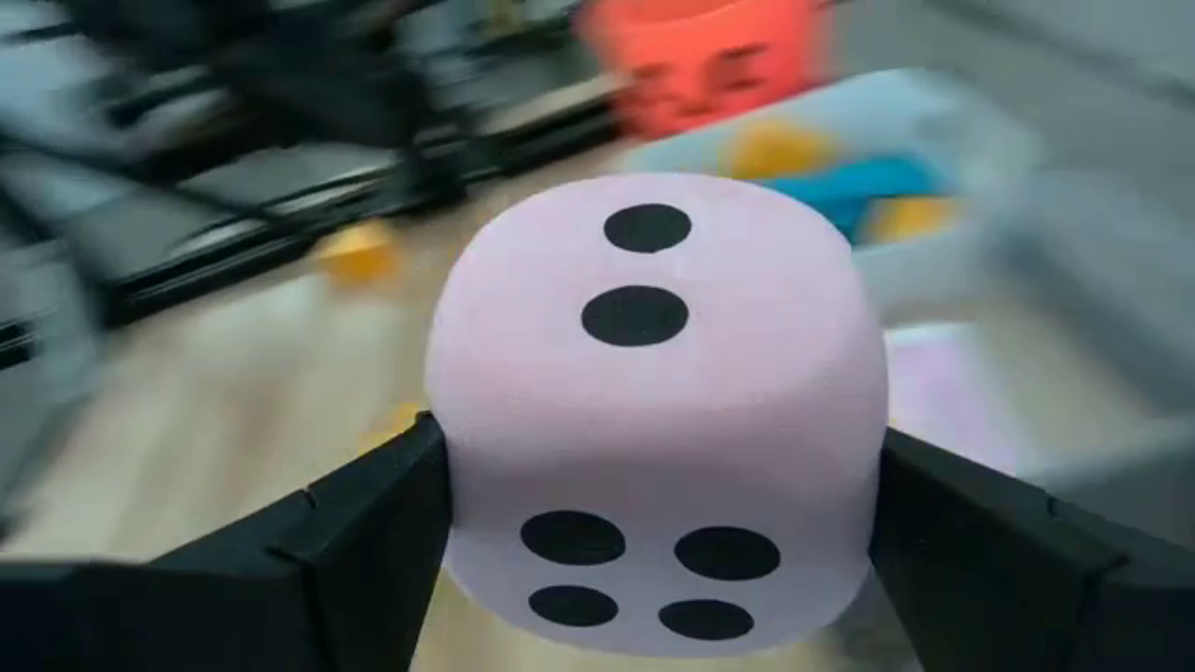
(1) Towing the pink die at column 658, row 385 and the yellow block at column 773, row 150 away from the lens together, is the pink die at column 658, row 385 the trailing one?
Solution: yes
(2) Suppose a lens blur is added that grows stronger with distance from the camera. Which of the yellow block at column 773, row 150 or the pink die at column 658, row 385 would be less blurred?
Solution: the pink die
